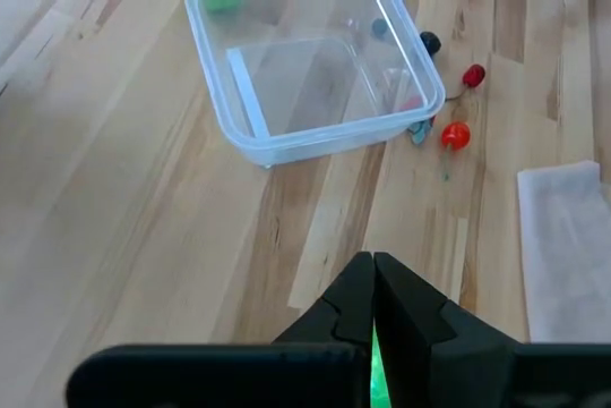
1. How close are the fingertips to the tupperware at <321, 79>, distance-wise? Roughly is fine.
11 in, roughly.
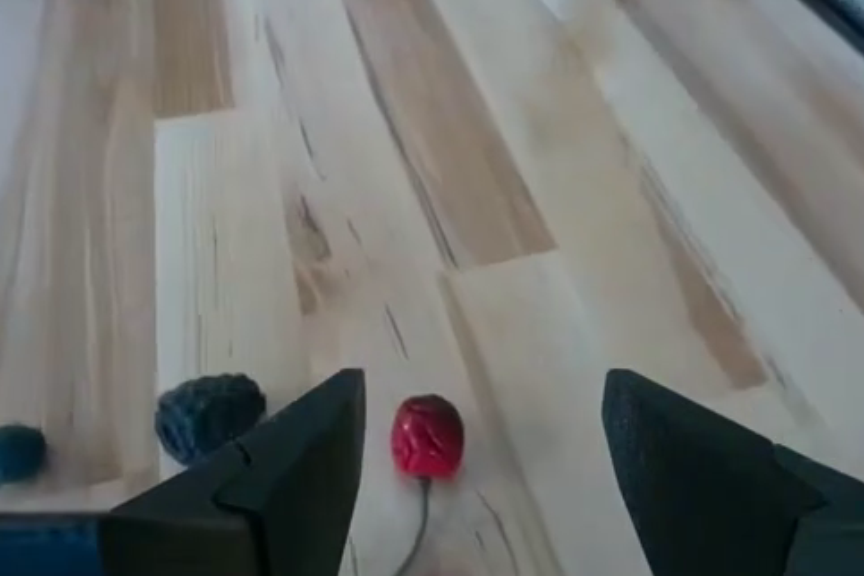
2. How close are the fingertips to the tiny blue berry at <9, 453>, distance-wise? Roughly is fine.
5 in, roughly.
